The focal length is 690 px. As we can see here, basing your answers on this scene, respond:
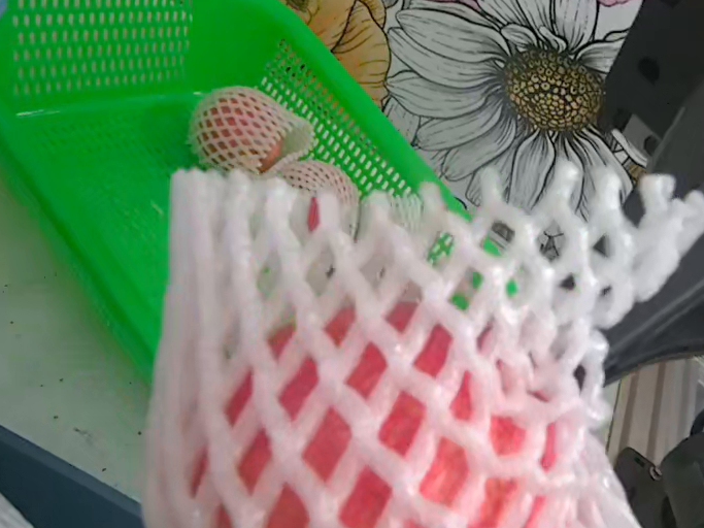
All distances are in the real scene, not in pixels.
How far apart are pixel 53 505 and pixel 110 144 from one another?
286 mm

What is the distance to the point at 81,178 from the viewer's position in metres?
0.548

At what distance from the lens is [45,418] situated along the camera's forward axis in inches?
17.05

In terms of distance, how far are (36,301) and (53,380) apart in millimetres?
53

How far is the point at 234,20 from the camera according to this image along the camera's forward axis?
0.618 m

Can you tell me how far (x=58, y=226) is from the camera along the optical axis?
1.312ft

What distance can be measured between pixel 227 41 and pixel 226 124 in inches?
4.45

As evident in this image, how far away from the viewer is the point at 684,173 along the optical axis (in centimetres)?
12.7

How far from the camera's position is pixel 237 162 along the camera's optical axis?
548 millimetres

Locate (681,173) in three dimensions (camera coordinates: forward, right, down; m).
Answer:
(0.127, 0.065, -0.017)

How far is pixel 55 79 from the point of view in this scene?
0.566m

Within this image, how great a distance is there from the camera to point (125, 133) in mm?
590

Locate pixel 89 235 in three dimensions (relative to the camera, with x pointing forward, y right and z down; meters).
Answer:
(0.397, -0.129, -0.013)

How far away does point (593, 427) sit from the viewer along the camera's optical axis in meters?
0.105

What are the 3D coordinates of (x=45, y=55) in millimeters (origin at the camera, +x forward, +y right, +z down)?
(550, -205, -136)
